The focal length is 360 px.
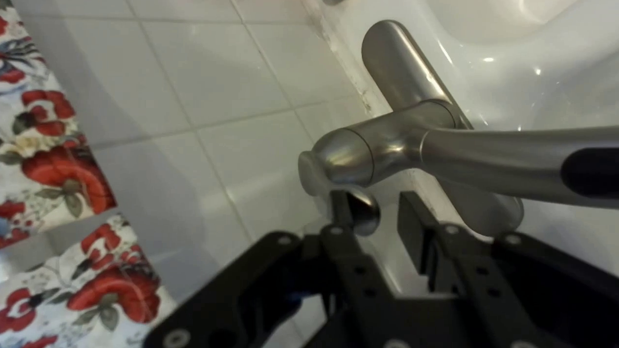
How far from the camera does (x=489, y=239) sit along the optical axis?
367mm

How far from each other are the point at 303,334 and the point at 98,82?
237mm

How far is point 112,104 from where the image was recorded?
26.3cm

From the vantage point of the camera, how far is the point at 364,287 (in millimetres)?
90

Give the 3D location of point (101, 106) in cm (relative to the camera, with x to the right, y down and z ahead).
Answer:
(-14.9, -4.8, 25.7)

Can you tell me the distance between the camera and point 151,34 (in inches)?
12.21

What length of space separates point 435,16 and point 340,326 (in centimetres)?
36.5

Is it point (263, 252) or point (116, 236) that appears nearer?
point (263, 252)

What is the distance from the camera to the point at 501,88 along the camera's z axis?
342 millimetres

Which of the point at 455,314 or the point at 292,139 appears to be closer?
the point at 455,314

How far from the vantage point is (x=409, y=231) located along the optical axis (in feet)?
0.521

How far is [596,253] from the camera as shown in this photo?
0.315 meters

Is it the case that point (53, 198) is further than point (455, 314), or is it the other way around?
point (53, 198)

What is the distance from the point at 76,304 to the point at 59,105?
0.084m

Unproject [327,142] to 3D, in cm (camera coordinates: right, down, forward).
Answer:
(1.3, -2.3, 26.1)

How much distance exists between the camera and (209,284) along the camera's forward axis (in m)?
0.098

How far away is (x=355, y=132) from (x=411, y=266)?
15.9 cm
